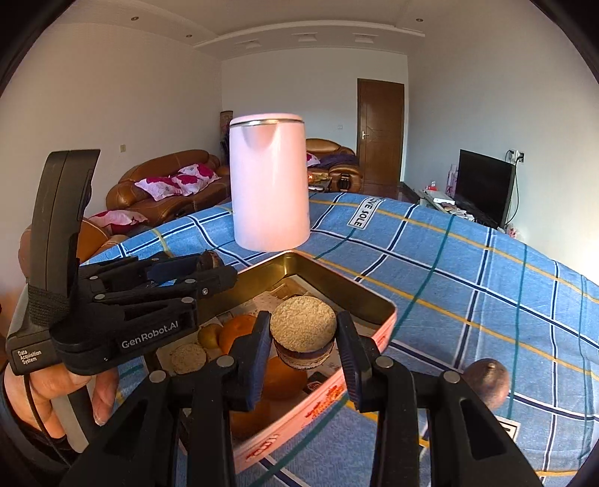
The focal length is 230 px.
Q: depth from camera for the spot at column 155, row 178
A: 194.8 centimetres
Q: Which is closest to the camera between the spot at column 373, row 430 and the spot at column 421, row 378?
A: the spot at column 421, row 378
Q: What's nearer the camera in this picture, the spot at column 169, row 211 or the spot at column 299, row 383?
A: the spot at column 299, row 383
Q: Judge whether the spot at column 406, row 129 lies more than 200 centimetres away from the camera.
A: yes
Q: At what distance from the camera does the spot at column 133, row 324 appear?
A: 8.1 centimetres
